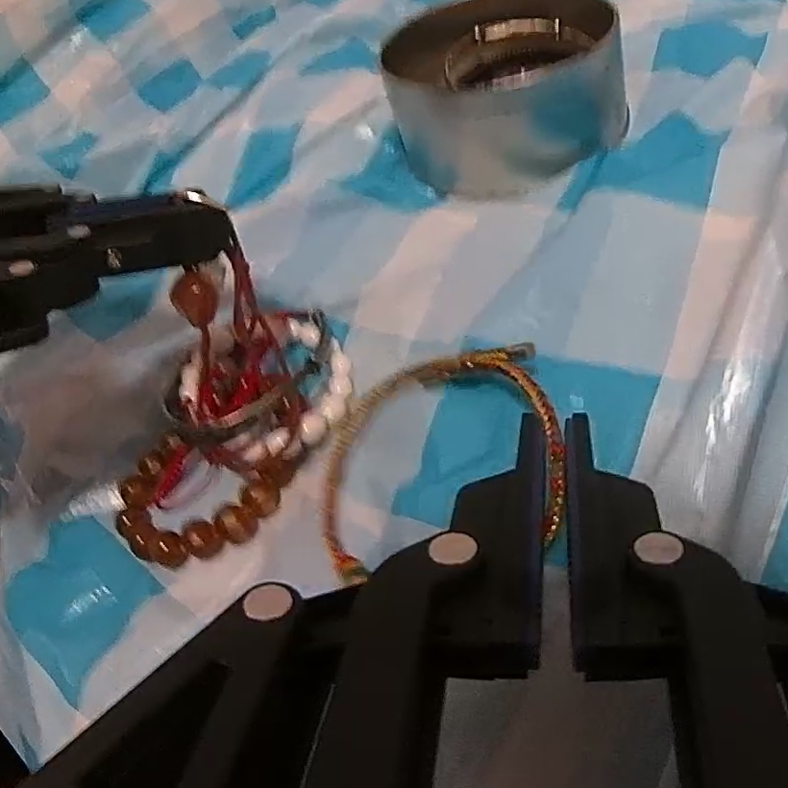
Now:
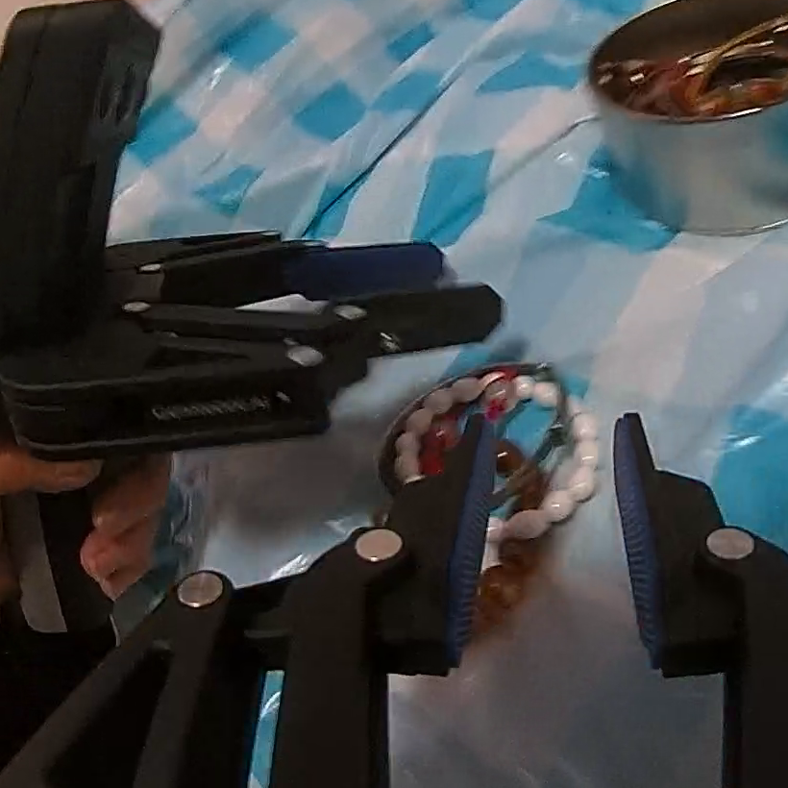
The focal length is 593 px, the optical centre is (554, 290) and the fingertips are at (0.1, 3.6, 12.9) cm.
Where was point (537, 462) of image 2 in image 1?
[296, 390]
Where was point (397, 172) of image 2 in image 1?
[219, 143]
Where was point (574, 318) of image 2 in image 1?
[345, 269]
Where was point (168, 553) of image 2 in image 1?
out of view
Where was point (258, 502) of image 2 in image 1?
[65, 437]
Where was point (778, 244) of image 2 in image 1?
[527, 204]
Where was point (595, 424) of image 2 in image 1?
[349, 360]
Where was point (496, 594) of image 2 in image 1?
[255, 504]
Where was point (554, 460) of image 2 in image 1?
[314, 390]
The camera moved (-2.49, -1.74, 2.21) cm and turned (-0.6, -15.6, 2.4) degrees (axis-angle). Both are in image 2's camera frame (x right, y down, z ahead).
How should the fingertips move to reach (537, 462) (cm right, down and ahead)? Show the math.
In image 1: (296, 390)
Lens distortion: large, but it has little effect on this depth
Corrected for the turn = (296, 390) rotated by (0.6, 15.6, -2.4) degrees = (476, 383)
Disparity in y = 383 - 462 = -79 px
Pixels from centre = 383 - 290 = 93 px
Depth = (focal length * move down - pixels from centre * move ahead) / disparity = (593 * (-1.74) - 93 * 2.21) / (-79) = (-1031.82 - 205.53) / (-79) = -1237.35 / (-79) = 15.7 cm
Right of the camera ≈ -0.5 cm
Down from the camera ≈ 4.7 cm
From the fingertips = (right, down, depth) - fingertips = (-0.5, 4.7, 15.7) - (0.1, 3.6, 12.9) = (-0.6, 1.1, 2.8) cm
Would closing now pinch that exact spot? no
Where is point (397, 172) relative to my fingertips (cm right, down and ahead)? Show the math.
In image 1: (219, 143)
Lens distortion: too large to triangulate
Depth ≈ 32.9 cm
Right of the camera ≈ -9.1 cm
Down from the camera ≈ -6.8 cm
From the fingertips = (right, down, depth) - fingertips = (-9.1, -6.8, 32.9) - (0.1, 3.6, 12.9) = (-9.2, -10.4, 20.0) cm
Would closing now pinch that exact spot? no
